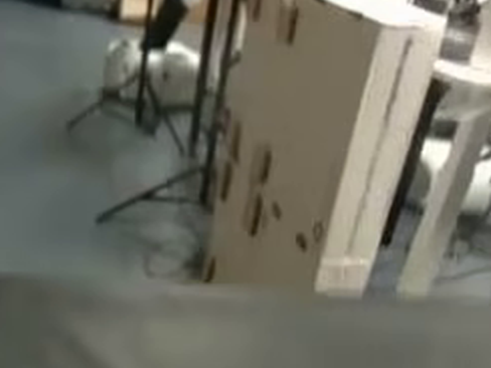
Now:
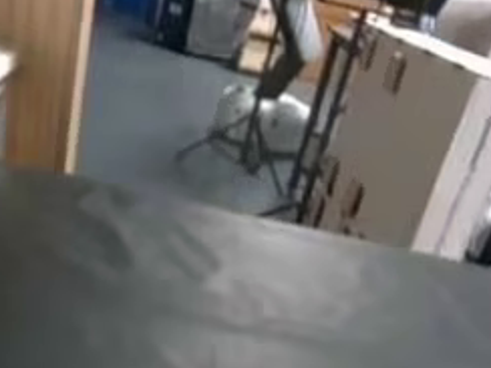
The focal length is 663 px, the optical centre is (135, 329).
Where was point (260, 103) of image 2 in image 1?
[148, 57]
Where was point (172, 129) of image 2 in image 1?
[59, 96]
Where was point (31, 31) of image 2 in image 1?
out of view
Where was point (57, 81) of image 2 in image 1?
out of view
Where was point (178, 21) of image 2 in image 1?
out of view
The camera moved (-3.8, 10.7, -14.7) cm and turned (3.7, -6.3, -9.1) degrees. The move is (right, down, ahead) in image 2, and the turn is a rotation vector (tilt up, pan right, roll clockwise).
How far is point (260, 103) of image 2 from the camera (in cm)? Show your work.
Same point in image 1: (148, 57)
Lens distortion: small
Corrected for the turn = (148, 57) rotated by (-3.7, 6.3, 9.1) degrees = (259, 114)
Parallax in y = 114 − 103 = 11 px
Pixels from centre = 114 − 329 = -215 px
Depth = (focal length × move down − pixels from centre × move ahead) ÷ parallax = (663 × 10.7 − (-215) × (-14.7)) ÷ 11 = (7094.1 − 3160.5) ÷ 11 = 3933.6 ÷ 11 = 357.6 cm
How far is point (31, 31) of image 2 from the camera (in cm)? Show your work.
Same point in image 1: out of view, so can't triangulate
Estimated depth ≈ 107.4 cm
